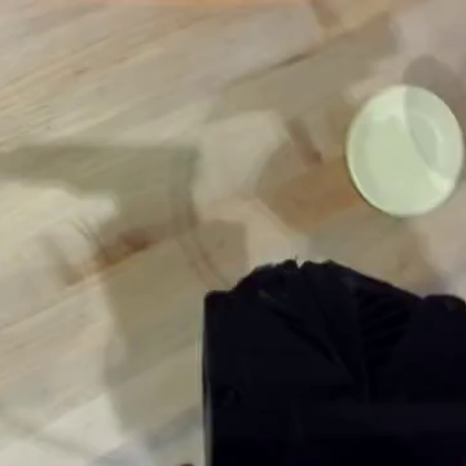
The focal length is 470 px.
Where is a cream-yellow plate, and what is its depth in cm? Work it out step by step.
Position in the image: (404, 157)
Edges: (405, 86), (405, 215)
Span in pixels = 215 − 86 = 129 px
Real span ≈ 11.5 cm
Depth = focal length × real span / span in pixels = 470 × 11.5 / 129 = 41.9 cm
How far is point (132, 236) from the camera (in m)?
0.378
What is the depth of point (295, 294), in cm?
17.1
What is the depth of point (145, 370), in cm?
38.6
